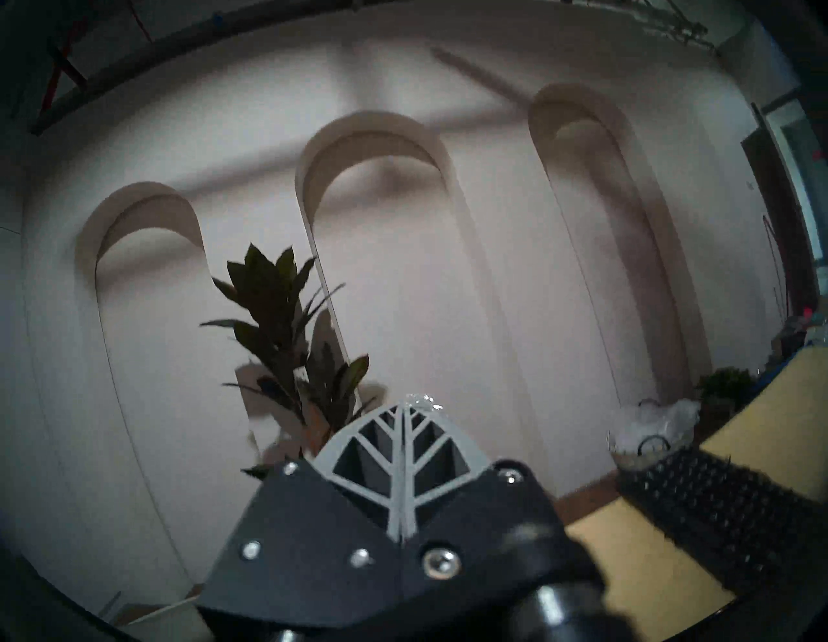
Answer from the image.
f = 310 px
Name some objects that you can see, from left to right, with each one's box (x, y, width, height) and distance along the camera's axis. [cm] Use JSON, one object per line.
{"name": "small green plant", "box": [201, 244, 174, 201], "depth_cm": 114.1}
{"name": "clear plastic bag", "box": [607, 399, 94, 71], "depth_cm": 117.1}

